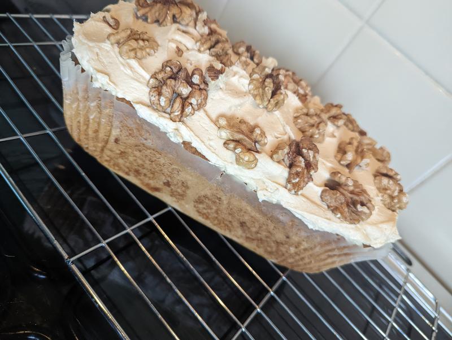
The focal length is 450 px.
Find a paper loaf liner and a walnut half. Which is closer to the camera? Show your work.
Paper loaf liner: pixel (193, 179), depth ≈ 26.0 cm
Walnut half: pixel (177, 90), depth ≈ 23.2 cm
Comparison: 23.2 < 26.0
Closer to the camera: walnut half
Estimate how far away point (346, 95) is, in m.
0.338
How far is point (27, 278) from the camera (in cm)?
22.5
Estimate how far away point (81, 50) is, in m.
0.233
